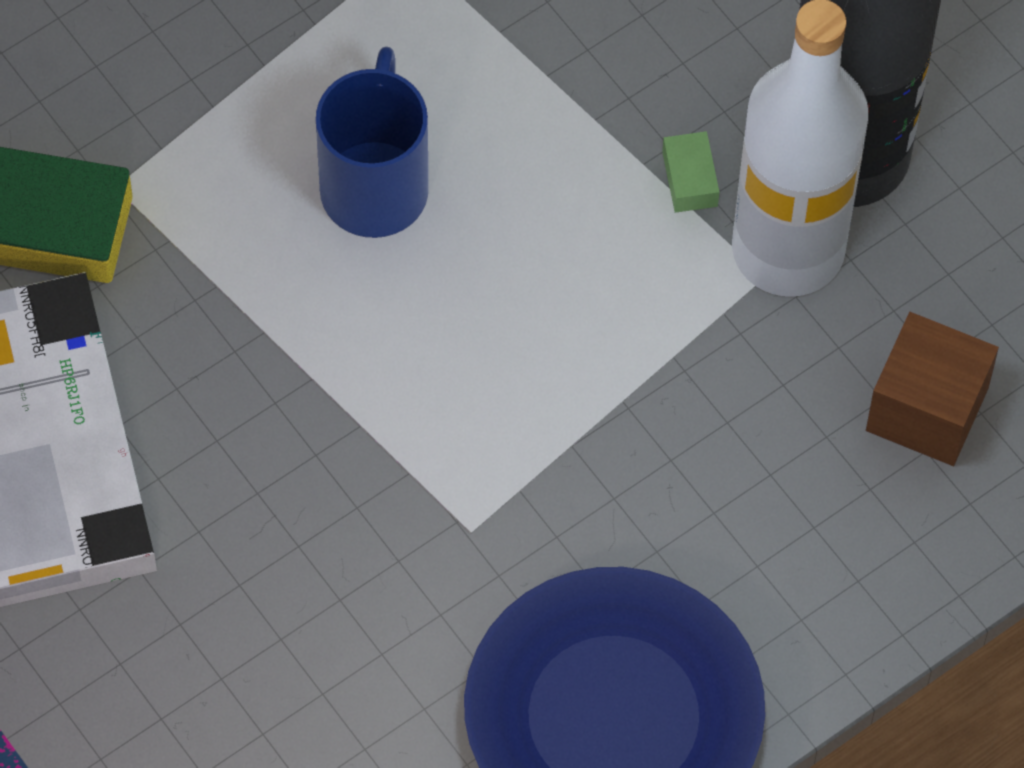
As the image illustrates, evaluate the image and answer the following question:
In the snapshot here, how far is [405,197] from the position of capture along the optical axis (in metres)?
3.02

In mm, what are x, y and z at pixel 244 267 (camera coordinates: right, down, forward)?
(-178, -77, 3046)

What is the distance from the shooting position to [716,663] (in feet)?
9.57

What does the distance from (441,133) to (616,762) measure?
0.47 metres

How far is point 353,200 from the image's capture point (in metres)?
3.01

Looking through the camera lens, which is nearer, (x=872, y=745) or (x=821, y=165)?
(x=821, y=165)

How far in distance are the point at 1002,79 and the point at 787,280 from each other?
22.7cm

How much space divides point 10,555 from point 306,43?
0.43 m

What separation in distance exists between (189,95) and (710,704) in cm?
56.1

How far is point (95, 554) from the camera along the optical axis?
2.93 meters

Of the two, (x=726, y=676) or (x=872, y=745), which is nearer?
(x=726, y=676)

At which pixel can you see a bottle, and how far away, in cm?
(800, 162), 287.2 cm

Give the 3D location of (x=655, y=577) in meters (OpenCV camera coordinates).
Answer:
(0.092, 0.124, 2.934)

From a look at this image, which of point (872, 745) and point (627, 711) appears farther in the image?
point (872, 745)

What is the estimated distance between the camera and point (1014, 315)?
9.972ft

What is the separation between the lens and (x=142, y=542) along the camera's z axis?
293.0 centimetres

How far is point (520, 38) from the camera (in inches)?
123.04

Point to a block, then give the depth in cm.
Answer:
(931, 388), 294.7 cm

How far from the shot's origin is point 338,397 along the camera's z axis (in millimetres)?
3006
